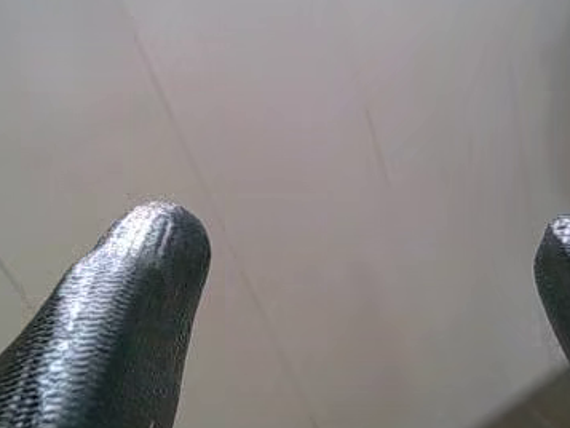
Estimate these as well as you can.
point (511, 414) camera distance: 989 millimetres
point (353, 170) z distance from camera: 716 millimetres
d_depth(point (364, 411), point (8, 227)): 296 millimetres
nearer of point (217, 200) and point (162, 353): point (162, 353)
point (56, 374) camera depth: 64 millimetres
